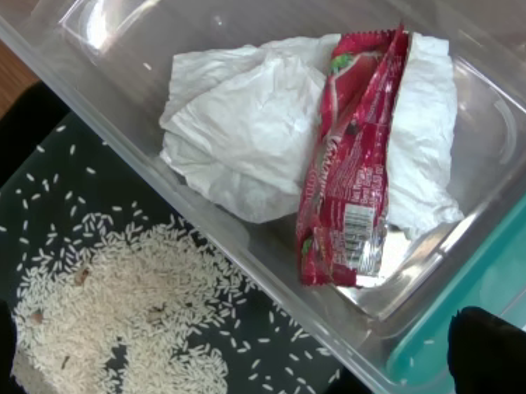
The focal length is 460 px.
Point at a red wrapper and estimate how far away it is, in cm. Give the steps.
Position in the image: (345, 177)
Edge pixels: (333, 284), (365, 32)
Span in the image = √((365 - 333)² + (284 - 32)²) = 254 px
Real span ≈ 12.7 cm
Distance from the camera = focal length × real span / span in the image = 460 × 12.7 / 254 = 23.0 cm
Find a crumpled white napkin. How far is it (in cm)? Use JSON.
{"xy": [233, 121], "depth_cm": 23.6}
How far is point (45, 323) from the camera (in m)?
0.303
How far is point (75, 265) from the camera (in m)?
0.304
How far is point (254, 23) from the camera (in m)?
0.303
